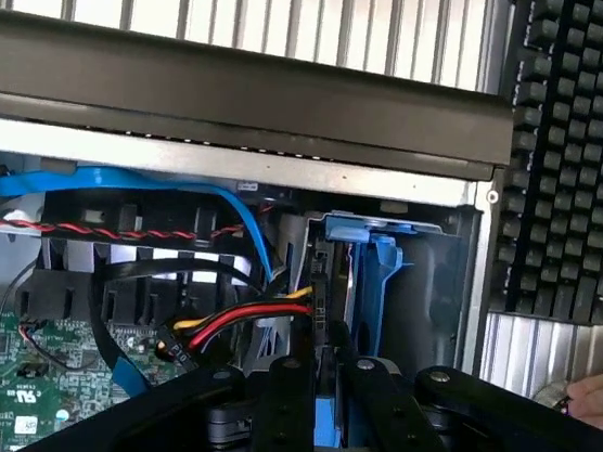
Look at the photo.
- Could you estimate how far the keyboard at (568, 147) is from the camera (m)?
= 0.33
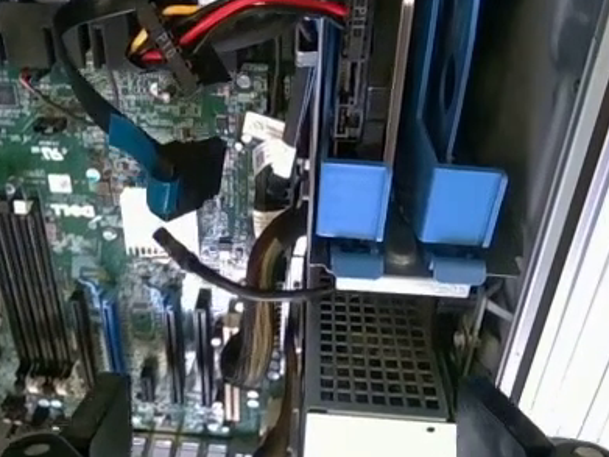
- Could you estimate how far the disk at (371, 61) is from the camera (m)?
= 0.17
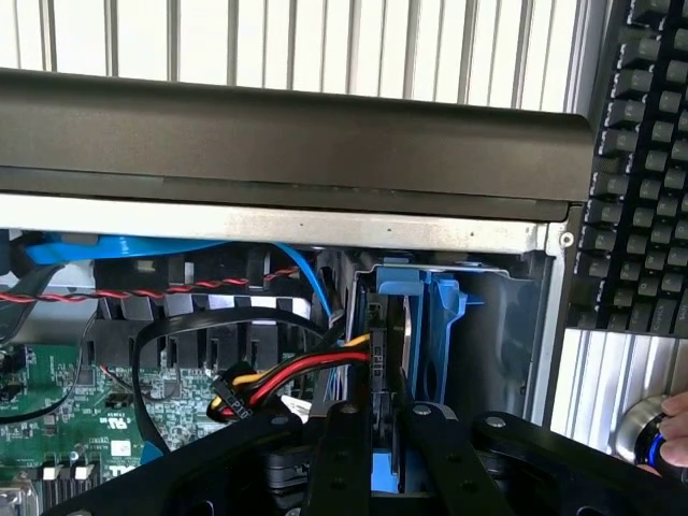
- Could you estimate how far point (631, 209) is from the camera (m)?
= 0.29
